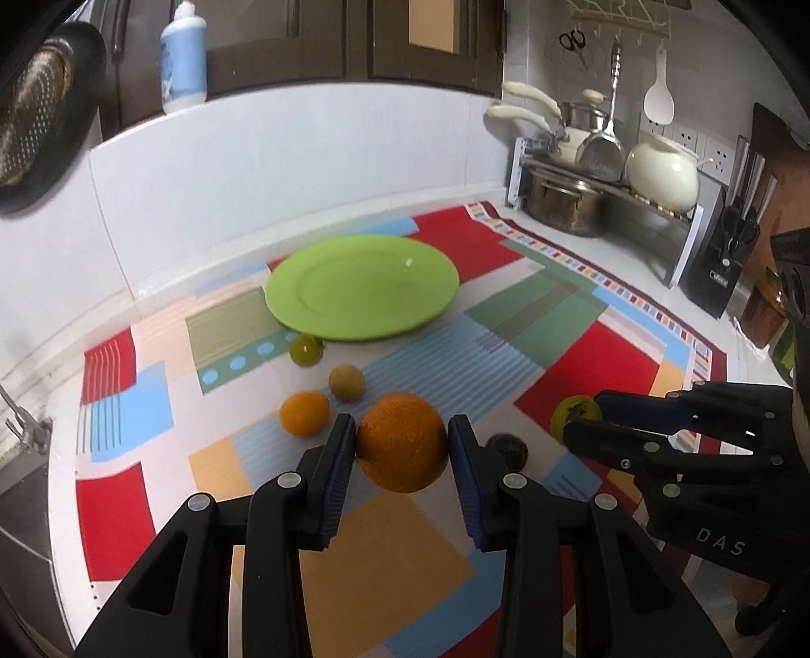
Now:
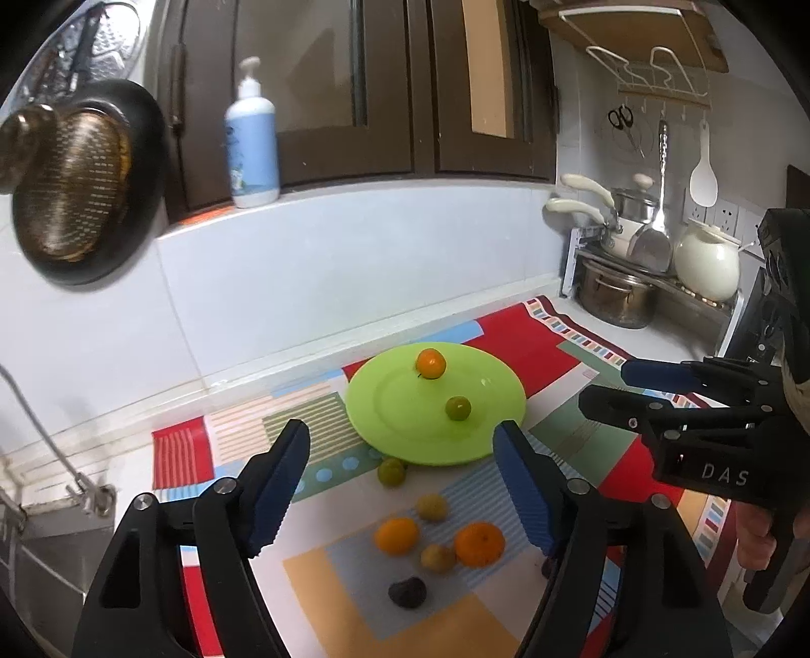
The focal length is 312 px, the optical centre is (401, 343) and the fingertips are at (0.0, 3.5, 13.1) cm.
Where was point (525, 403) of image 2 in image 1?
[459, 286]
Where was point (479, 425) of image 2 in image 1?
[404, 302]
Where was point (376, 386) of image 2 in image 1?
[299, 276]
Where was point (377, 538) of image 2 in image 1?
[283, 418]
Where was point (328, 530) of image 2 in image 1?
[236, 418]
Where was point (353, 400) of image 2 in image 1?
[274, 290]
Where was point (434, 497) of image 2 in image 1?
[348, 367]
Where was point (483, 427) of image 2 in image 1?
[409, 304]
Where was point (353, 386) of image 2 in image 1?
[274, 277]
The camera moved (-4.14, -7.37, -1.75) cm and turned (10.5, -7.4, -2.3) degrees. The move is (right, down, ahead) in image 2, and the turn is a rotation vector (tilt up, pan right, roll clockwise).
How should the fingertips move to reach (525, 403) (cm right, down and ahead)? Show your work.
Match in image 1: (459, 286)
Lens distortion: too large to triangulate
Estimated depth ≈ 34.6 cm
Right of the camera ≈ 14.9 cm
Down from the camera ≈ 7.2 cm
Offset = (right, down, depth) - fingertips = (14.9, 7.2, 34.6) - (0.0, 3.5, 13.1) = (14.9, 3.7, 21.5) cm
Between the fingers? no
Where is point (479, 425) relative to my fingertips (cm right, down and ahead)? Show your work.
Match in image 1: (404, 302)
Lens distortion: small
With the camera's turn undone = (404, 302) rotated by (-10.5, 7.4, 2.3) degrees = (445, 360)
Shift in y = 360 - 425 = -65 px
Pixels from centre = 360 - 343 = 17 px
Depth = (focal length × move down - pixels from centre × move ahead) / shift = (312 × (-7.37) - 17 × (-1.75)) / (-65) = (-2299.44 - (-29.75)) / (-65) = -2269.69 / (-65) = 34.9 cm
Right of the camera ≈ 9.2 cm
Down from the camera ≈ 9.6 cm
Offset = (right, down, depth) - fingertips = (9.2, 9.6, 34.9) - (0.0, 3.5, 13.1) = (9.2, 6.1, 21.8) cm
Between the fingers? no
